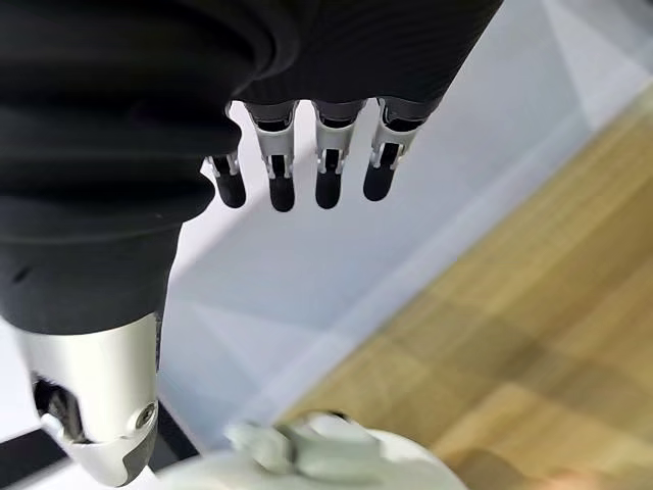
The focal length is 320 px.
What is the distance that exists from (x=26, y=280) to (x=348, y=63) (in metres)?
0.073

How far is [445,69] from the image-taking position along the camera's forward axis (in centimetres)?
7.6

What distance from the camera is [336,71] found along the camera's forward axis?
0.072 metres

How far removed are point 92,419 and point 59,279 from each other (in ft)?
0.118

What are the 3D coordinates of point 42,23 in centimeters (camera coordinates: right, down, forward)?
(-3.1, -2.7, 3.6)

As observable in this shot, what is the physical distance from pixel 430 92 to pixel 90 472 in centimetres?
12.8

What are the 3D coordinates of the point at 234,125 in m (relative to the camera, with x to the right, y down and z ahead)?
(-0.014, -0.025, 0.060)

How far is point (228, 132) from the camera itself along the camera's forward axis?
5.8cm

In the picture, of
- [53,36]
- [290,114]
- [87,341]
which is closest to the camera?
[53,36]

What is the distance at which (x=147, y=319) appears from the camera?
0.225ft

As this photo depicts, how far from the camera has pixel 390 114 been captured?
0.115 m

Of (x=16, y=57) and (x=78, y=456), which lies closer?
(x=16, y=57)

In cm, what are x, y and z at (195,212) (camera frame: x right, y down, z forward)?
(-2.3, -0.9, 6.3)

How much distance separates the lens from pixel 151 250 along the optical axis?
0.061 metres

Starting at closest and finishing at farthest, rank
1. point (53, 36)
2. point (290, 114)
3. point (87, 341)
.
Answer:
point (53, 36) < point (87, 341) < point (290, 114)

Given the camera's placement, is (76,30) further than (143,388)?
No

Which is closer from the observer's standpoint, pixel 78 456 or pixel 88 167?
pixel 88 167

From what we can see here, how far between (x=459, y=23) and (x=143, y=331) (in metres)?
0.089

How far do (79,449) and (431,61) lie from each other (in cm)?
11.8

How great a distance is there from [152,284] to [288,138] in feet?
0.335

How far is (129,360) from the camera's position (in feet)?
0.227

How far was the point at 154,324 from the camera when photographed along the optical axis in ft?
0.236

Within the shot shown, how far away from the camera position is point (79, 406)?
0.068m
